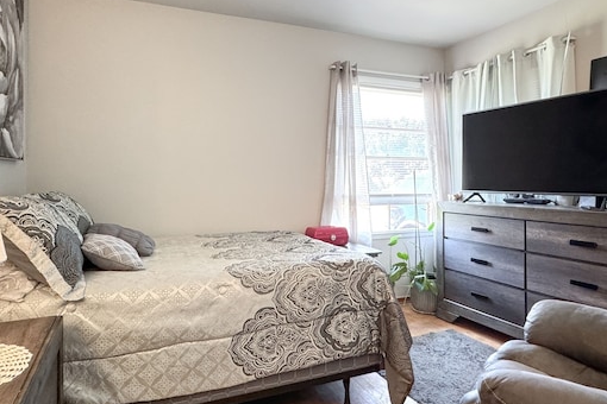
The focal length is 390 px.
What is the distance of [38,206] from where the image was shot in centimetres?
166

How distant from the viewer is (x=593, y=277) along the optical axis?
2.32 meters

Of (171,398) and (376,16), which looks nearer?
(171,398)

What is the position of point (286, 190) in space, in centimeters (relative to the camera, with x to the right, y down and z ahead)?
(-16, -10, 346)

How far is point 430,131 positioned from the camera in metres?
3.90

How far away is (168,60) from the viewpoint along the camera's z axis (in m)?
3.06

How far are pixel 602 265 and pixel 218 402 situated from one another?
2243 millimetres

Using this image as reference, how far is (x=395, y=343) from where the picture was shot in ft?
6.19

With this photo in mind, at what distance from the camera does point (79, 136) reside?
9.29ft

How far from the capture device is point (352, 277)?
1.94 metres

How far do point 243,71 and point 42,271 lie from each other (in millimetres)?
2353

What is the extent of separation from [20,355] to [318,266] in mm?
1228

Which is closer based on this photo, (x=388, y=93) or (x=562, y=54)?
(x=562, y=54)

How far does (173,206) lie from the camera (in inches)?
121

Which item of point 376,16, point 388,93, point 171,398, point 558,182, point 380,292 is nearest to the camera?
point 171,398

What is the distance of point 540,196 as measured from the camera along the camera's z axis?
3.08 meters

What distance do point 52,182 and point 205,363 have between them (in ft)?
6.54

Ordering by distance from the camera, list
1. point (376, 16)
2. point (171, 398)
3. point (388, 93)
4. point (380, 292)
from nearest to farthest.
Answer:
1. point (171, 398)
2. point (380, 292)
3. point (376, 16)
4. point (388, 93)

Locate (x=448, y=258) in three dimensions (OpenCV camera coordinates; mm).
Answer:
(1226, 483, 3318)

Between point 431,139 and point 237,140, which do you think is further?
point 431,139

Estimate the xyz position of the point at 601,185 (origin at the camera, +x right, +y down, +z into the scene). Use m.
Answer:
(1.87, -0.10, 2.48)

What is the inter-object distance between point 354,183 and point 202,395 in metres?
2.34

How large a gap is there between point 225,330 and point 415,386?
124 centimetres
